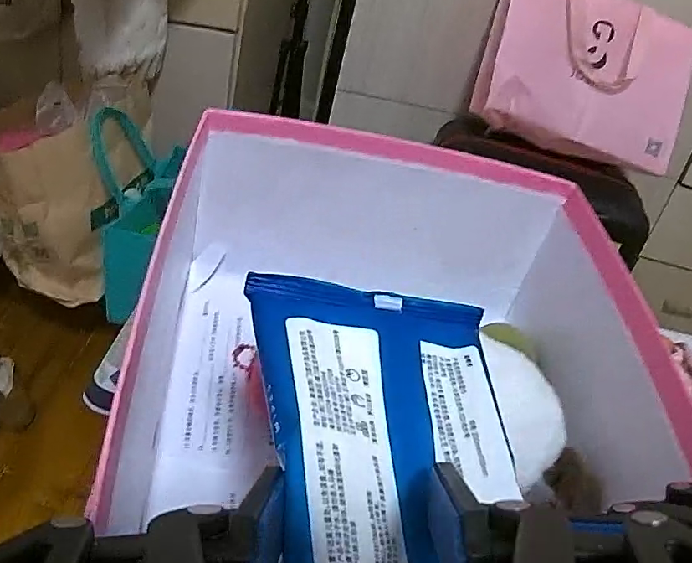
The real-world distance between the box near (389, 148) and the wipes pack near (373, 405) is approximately 178 millimeters.
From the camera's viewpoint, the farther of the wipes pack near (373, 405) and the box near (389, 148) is the box.
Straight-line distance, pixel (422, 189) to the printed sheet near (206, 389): 150 millimeters.
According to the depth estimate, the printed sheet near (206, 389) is 298 millimeters from the camera.
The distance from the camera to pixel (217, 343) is 322 millimeters.
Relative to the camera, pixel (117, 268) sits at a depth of 964 millimeters.
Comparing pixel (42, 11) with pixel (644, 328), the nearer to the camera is pixel (644, 328).
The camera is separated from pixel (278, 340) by 166 millimeters.
